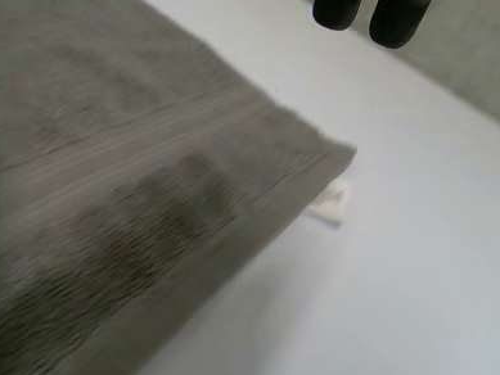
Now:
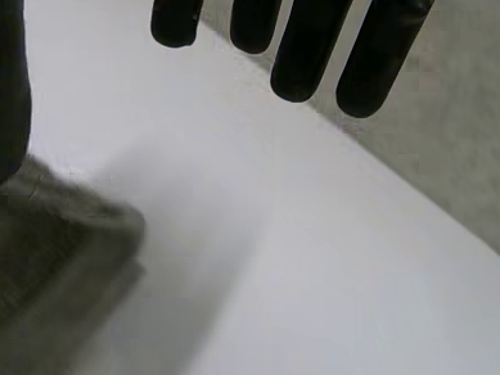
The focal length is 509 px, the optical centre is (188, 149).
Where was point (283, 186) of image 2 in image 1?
[489, 197]
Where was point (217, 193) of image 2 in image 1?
[436, 202]
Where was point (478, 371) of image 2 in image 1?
out of view
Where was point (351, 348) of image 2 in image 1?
out of view
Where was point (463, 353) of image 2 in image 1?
out of view
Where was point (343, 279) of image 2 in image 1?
out of view
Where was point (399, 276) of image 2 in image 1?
out of view
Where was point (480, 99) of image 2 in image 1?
out of view
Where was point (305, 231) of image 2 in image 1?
out of view
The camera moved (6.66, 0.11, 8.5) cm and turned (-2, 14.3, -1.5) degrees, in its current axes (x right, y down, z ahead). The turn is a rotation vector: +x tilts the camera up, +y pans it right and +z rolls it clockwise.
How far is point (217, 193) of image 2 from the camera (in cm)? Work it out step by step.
Same point in image 1: (436, 202)
Lens distortion: small
Corrected for the turn = (436, 202) rotated by (2, -14.3, 1.5) degrees = (292, 185)
Parallax in x = 292 - 217 = 75 px
Pixels from centre = 292 - 188 = 104 px
Depth = (focal length * move right - pixels from centre * move ahead) / parallax = (509 * 6.66 - 104 * 8.5) / 75 = (3389.94 - 884) / 75 = 2505.94 / 75 = 33.4 cm
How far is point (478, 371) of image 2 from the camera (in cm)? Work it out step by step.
Same point in image 1: out of view, so can't triangulate
Estimated depth: about 35.3 cm
